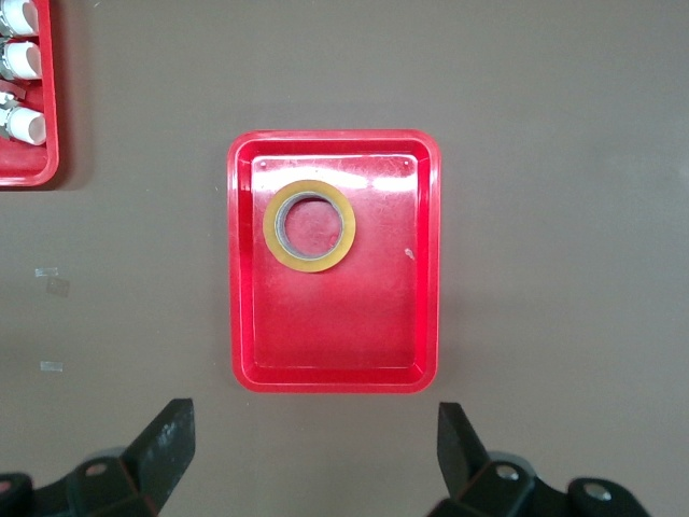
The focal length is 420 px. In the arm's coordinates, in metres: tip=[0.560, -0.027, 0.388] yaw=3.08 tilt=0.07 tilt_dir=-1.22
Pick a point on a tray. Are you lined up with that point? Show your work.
Tray: pixel (335, 324)
Where the gripper would land: (345, 290)
Offset right in the image ~ -0.013 m
Offset up in the image ~ -0.047 m
Image right, in the arm's axes = (cos(yaw), sin(yaw)) = (cos(3.08), sin(3.08)) = (-0.998, 0.062)
Image up, in the arm's axes = (-sin(yaw), cos(yaw)) = (-0.062, -0.998)
Move = offset right * image right + offset up * image up = -0.013 * (-0.998, 0.062) + (-0.047) * (-0.062, -0.998) = (0.016, 0.046) m
Target = tip + move = (0.560, -0.027) + (0.016, 0.046) = (0.576, 0.019) m
Distance to move = sqrt(0.016**2 + 0.046**2) = 0.049 m
Lined up (within 0.02 m)? 0.049 >= 0.02, so no
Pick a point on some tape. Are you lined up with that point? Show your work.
Tape: pixel (271, 228)
Where the gripper would land: (345, 290)
Offset right in the image ~ -0.086 m
Offset up in the image ~ 0.081 m
Image right, in the arm's axes = (cos(yaw), sin(yaw)) = (cos(3.08), sin(3.08)) = (-0.998, 0.062)
Image up, in the arm's axes = (-sin(yaw), cos(yaw)) = (-0.062, -0.998)
Move = offset right * image right + offset up * image up = -0.086 * (-0.998, 0.062) + 0.081 * (-0.062, -0.998) = (0.081, -0.086) m
Target = tip + move = (0.560, -0.027) + (0.081, -0.086) = (0.641, -0.113) m
Distance to move = sqrt(0.081**2 + (-0.086)**2) = 0.118 m
Lined up (within 0.02 m)? 0.118 >= 0.02, so no
